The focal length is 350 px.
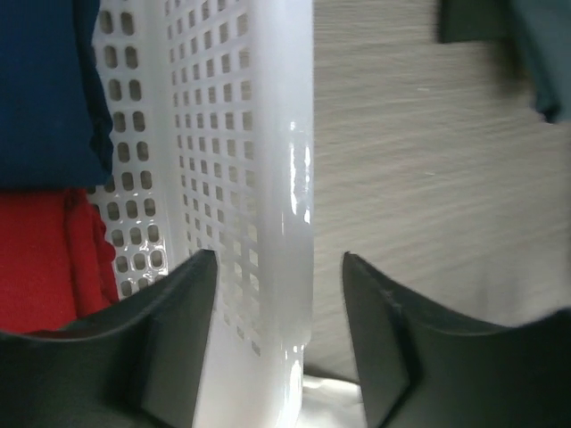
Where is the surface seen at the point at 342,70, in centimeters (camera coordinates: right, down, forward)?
(3.6, -9.4, 22.6)

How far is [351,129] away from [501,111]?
0.142m

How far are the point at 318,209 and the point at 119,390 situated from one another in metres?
0.195

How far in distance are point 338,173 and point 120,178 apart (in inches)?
5.44

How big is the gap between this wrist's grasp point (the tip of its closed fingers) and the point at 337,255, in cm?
12.1

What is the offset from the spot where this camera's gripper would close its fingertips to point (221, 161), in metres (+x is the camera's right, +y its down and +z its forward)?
(-0.025, -0.042, 0.003)

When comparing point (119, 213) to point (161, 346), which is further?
point (119, 213)

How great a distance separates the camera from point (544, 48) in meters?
0.220

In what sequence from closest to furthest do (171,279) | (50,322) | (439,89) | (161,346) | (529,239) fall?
(161,346) < (171,279) < (50,322) < (439,89) < (529,239)

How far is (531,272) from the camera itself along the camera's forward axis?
14.04 inches

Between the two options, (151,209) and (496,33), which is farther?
(496,33)

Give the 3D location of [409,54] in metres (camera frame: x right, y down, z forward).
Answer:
(0.085, -0.112, 0.241)

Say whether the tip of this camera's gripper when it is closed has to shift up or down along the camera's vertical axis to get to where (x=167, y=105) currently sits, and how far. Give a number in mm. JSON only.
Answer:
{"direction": "up", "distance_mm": 79}

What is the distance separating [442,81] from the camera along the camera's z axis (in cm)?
25.6

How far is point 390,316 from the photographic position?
8.2 centimetres

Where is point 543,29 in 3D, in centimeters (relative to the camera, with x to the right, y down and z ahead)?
(16.0, -11.6, 21.6)

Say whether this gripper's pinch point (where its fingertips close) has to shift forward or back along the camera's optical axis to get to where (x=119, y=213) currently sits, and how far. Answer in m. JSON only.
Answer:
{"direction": "forward", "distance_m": 0.048}

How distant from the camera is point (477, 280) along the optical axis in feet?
1.077

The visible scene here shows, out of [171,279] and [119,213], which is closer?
[171,279]

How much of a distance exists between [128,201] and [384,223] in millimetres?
182

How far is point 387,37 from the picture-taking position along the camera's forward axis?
23.1 centimetres

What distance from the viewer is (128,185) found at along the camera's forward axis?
0.642ft

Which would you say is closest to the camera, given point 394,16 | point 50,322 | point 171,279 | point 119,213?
point 171,279

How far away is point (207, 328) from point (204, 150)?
8.2cm

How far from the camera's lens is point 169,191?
0.670 ft

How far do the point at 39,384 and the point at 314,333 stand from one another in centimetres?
24.3

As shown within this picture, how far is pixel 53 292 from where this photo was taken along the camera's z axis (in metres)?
0.141
